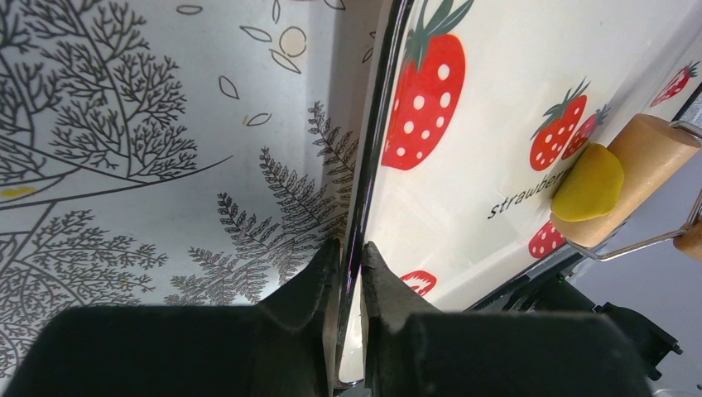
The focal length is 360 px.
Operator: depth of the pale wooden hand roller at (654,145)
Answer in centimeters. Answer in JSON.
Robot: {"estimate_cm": 21.9}
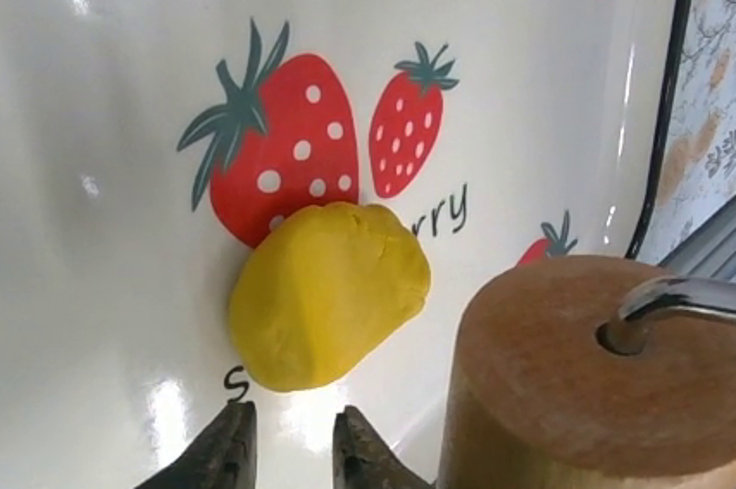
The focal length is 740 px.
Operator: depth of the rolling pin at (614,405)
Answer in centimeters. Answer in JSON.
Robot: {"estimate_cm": 8.7}
